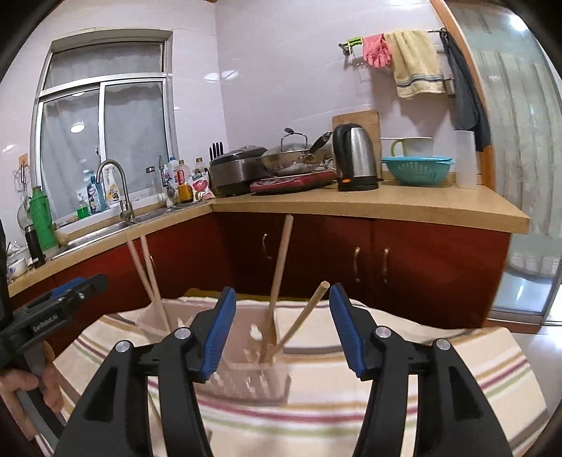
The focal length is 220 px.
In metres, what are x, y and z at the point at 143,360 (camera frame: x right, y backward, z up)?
(-0.054, -0.061, -0.049)

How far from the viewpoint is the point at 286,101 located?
1.140 metres

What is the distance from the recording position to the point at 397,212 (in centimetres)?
44.0

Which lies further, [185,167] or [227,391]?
[185,167]

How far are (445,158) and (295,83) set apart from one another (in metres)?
0.961

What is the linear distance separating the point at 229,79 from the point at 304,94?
79.1 cm

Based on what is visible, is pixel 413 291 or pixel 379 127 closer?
pixel 413 291

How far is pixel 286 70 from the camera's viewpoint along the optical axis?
1.051m

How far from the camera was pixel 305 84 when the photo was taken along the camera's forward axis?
3.359 ft

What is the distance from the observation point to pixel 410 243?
451 mm

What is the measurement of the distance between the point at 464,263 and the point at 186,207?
1078 millimetres

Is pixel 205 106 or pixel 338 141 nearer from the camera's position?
pixel 338 141

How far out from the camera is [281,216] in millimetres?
696

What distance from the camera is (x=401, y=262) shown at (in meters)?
0.481

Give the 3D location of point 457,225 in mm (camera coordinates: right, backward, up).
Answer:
(377, -348, 25)

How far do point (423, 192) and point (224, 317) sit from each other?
0.673m

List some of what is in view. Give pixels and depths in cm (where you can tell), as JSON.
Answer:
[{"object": "wok", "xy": [291, 160], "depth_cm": 84.9}, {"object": "tan counter", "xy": [386, 206], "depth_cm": 45.5}, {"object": "holder", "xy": [253, 379], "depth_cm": 21.0}, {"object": "steel kettle", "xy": [353, 156], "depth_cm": 62.6}, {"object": "thinner chopsticks", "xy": [281, 277]}, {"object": "teal colander", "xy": [416, 171], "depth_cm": 61.5}]

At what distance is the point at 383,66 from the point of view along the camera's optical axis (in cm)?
63.5
